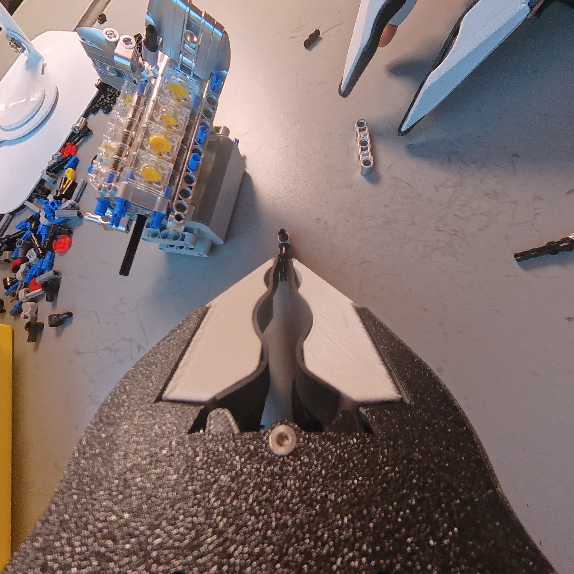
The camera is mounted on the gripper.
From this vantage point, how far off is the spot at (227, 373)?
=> Approximately 0.071 meters
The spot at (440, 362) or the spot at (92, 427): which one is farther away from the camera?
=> The spot at (440, 362)
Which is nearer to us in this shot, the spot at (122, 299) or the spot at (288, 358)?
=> The spot at (288, 358)
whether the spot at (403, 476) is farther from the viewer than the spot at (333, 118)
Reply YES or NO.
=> NO
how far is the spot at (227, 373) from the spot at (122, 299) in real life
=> Approximately 0.154 meters
